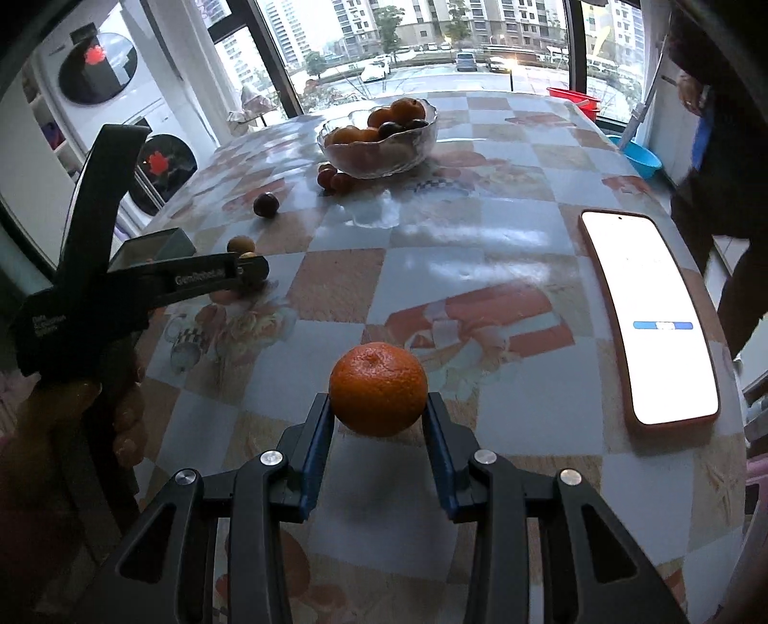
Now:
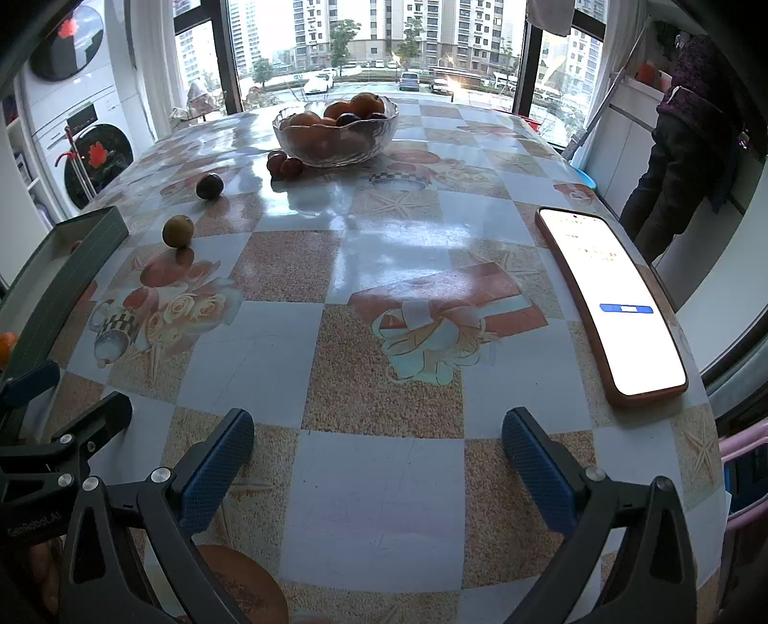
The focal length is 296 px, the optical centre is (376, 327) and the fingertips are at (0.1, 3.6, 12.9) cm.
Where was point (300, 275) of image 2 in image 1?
[346, 296]
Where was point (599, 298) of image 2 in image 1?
[633, 314]
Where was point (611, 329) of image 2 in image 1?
[640, 349]
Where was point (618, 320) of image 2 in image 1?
[651, 339]
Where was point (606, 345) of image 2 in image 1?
[631, 367]
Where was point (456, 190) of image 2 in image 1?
[499, 196]
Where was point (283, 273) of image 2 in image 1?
[332, 294]
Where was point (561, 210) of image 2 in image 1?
[605, 211]
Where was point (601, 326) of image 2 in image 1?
[630, 346]
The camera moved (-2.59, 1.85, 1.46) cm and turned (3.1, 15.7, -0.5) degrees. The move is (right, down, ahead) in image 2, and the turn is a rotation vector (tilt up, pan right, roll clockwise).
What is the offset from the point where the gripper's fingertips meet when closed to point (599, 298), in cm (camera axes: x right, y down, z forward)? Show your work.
Same point in image 1: (633, 314)
Lens distortion: too large to triangulate
Estimated depth ≈ 13.8 cm
Right of the camera ≈ 13.3 cm
Down from the camera ≈ -1.7 cm
From the fingertips = (right, down, depth) - fingertips = (13.3, -1.7, 13.8) - (0.1, 3.6, 12.9) = (13.2, -5.3, 0.9) cm
Is that point where the fingertips would close? no
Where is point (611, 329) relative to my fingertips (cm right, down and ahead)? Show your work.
Same point in image 1: (640, 349)
Lens distortion: too large to triangulate
Estimated depth ≈ 12.5 cm
Right of the camera ≈ 13.0 cm
Down from the camera ≈ 0.1 cm
From the fingertips = (right, down, depth) - fingertips = (13.0, 0.1, 12.5) - (0.1, 3.6, 12.9) = (12.9, -3.5, -0.4) cm
Is that point where the fingertips would close? no
